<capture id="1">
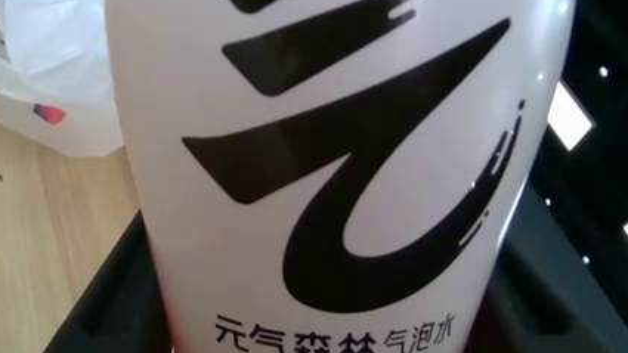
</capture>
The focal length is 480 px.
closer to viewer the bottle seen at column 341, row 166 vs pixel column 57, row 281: The bottle seen at column 341, row 166.
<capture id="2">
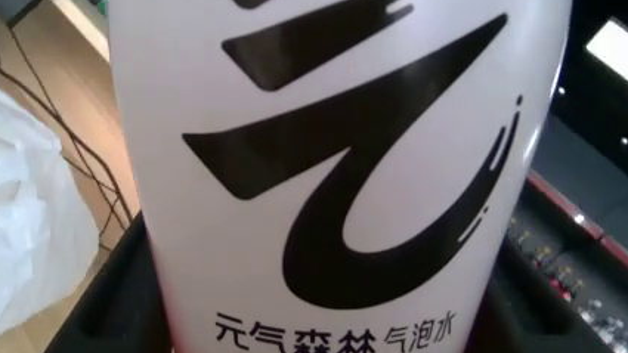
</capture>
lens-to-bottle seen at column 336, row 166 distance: 60 millimeters.
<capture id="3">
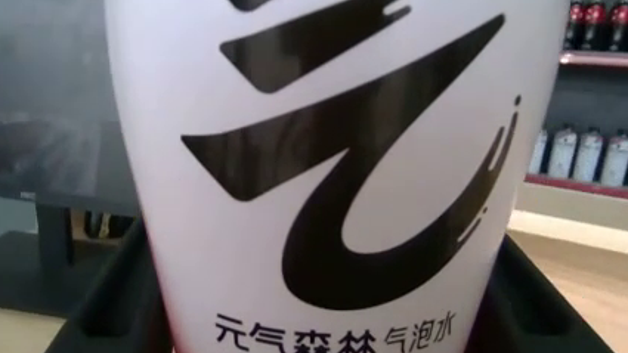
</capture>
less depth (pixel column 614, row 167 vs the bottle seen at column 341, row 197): The bottle seen at column 341, row 197.
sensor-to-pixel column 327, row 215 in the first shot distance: 63 millimeters.
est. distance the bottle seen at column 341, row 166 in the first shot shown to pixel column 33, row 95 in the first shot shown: 166 millimeters.
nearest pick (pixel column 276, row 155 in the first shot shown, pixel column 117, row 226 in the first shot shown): Pixel column 276, row 155 in the first shot shown.
